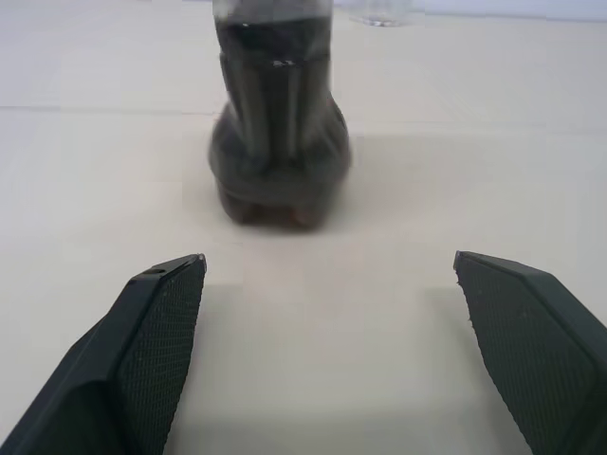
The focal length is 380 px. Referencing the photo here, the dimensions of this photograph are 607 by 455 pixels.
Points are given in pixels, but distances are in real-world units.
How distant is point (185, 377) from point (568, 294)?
0.262ft

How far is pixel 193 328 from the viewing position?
0.293 feet

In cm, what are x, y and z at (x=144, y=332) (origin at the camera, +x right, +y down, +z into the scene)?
(-2.8, 1.8, 6.5)

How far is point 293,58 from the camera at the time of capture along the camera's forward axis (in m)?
0.092

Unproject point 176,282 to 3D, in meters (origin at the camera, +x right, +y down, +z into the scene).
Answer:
(-0.028, 0.011, 0.081)

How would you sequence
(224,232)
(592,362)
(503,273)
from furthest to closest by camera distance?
(224,232) → (503,273) → (592,362)

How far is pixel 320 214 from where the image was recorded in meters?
0.136

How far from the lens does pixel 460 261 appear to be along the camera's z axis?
0.098 meters

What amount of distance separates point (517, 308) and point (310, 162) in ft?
0.228

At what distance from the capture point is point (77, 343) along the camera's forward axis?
6.2cm

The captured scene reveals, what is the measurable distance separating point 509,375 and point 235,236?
3.61 inches

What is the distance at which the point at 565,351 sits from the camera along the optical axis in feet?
0.202

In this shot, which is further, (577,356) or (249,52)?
(249,52)

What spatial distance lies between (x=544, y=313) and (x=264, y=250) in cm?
8.5

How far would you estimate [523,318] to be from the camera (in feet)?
0.235

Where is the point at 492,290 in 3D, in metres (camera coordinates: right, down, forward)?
(0.042, 0.014, 0.083)

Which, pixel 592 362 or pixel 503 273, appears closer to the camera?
pixel 592 362

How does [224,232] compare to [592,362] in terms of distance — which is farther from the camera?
[224,232]

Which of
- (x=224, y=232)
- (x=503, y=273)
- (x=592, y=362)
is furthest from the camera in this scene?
(x=224, y=232)

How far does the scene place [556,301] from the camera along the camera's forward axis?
6.6 centimetres

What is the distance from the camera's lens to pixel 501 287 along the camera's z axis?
80 mm

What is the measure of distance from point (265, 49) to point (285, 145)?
0.028 m

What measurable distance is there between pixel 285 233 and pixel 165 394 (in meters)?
0.073
